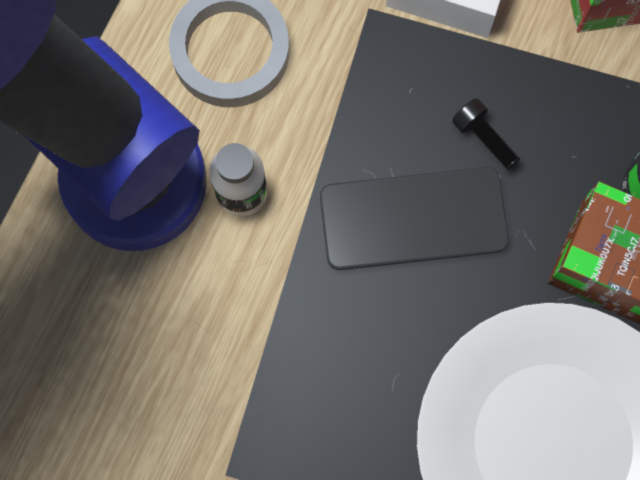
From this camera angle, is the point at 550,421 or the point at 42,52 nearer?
the point at 42,52

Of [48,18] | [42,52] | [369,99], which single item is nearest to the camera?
[48,18]

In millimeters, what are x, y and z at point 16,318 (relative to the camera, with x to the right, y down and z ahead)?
(-257, 66, 1095)

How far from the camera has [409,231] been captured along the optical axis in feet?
3.616

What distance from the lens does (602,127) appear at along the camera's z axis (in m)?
1.131

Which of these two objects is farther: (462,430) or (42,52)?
(462,430)

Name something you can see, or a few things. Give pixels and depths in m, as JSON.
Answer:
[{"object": "bolt", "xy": [484, 131], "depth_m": 1.110}]

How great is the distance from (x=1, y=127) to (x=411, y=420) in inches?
35.72

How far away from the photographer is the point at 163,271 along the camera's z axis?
1.104 metres

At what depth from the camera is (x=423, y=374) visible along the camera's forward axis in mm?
1083

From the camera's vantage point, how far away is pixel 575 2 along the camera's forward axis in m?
1.140

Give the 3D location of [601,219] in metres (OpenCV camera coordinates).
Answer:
(0.226, -0.016, 1.039)

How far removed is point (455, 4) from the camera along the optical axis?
110.4 centimetres

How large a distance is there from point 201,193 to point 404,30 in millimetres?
236

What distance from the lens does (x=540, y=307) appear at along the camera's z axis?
1.072 metres

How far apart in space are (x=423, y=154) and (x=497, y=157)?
6.4cm

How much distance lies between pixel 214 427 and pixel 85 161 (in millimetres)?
278

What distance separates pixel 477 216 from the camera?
110.5cm
